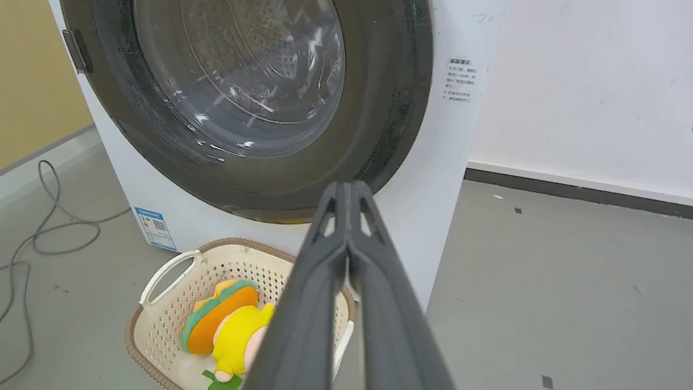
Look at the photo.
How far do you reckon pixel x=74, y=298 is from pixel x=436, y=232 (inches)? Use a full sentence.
The actual distance between pixel x=74, y=298 and pixel x=436, y=232 is close to 29.2 in.
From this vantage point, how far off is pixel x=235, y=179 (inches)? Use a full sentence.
From the look of it, pixel x=235, y=179 is 20.1 in from the camera.
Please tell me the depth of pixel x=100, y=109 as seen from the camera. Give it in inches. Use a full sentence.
The z-distance from the camera to pixel x=100, y=109 is 21.7 in.
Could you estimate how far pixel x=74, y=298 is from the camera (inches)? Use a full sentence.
Along the camera's viewing axis, pixel x=74, y=298 is 27.4 in out.
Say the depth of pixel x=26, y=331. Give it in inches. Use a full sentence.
Relative to the camera, pixel x=26, y=331 sits at a depth of 24.9 in.
